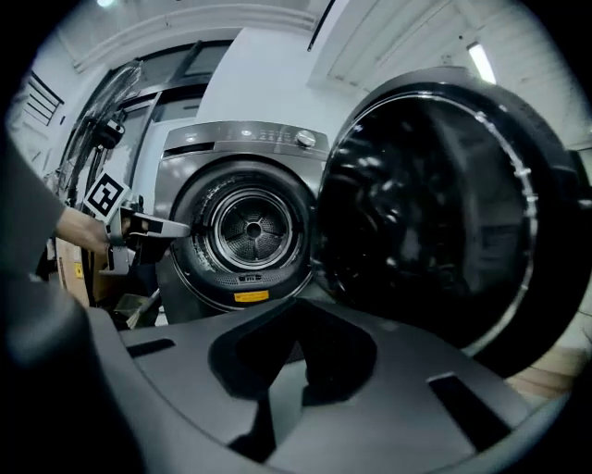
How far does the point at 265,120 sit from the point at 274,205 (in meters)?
0.991

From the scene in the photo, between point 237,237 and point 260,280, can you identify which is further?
point 237,237

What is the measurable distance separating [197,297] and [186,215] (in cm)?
24.5

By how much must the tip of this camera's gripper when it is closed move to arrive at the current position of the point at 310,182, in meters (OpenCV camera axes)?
(0.044, -0.212, 0.321)

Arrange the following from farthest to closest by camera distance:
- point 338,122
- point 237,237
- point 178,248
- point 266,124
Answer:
point 338,122, point 237,237, point 266,124, point 178,248

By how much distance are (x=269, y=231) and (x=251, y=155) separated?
0.553 meters

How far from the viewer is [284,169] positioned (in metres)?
0.410

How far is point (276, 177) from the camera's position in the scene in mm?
415

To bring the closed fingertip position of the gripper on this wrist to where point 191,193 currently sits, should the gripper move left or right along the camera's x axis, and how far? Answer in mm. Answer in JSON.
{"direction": "left", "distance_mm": 304}

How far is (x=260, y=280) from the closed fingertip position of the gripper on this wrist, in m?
0.335

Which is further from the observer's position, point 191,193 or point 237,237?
point 237,237

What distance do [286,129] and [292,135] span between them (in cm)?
3.4

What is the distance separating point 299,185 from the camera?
1.400 ft

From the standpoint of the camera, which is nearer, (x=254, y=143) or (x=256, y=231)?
(x=254, y=143)

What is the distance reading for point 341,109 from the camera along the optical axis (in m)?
1.444

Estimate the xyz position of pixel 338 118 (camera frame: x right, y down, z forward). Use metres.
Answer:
(0.485, -1.410, 1.414)

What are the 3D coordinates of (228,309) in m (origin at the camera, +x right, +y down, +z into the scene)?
(-0.216, 0.233, 0.369)

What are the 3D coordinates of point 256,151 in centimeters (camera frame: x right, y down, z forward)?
(-12.7, -24.6, 37.7)

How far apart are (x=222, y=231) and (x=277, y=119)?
4.052 feet

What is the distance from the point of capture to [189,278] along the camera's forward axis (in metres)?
0.341

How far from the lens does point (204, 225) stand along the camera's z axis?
72.0cm

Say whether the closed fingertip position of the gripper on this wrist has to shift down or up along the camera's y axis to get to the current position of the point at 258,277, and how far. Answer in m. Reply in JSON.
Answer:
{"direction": "down", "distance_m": 0.084}

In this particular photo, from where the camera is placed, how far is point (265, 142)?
1.264 feet

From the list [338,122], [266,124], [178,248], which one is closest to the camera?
[178,248]

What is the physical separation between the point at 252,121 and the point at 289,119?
3.849ft

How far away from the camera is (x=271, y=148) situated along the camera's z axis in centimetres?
39.0

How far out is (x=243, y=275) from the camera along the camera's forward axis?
406 mm
